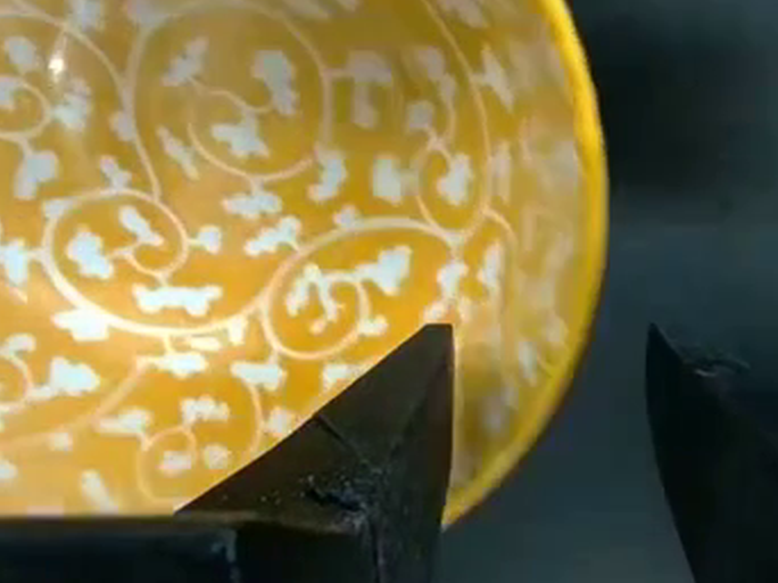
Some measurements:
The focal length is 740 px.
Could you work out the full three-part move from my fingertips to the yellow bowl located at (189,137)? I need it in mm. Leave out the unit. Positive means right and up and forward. -67, +27, +37
